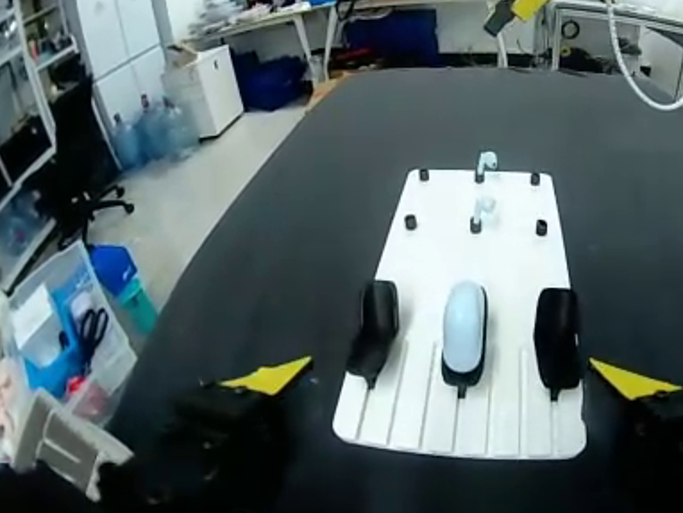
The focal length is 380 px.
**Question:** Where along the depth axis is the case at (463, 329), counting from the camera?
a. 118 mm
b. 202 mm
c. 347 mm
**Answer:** b. 202 mm

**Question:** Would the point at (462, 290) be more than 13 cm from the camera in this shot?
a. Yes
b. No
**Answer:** a. Yes

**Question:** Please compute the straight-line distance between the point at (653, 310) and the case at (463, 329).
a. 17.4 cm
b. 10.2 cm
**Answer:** a. 17.4 cm

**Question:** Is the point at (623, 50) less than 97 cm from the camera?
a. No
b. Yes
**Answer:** a. No

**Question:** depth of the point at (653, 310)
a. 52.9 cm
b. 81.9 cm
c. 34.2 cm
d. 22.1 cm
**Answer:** d. 22.1 cm

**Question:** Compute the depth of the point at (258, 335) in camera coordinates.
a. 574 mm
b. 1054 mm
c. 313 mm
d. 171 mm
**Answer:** c. 313 mm

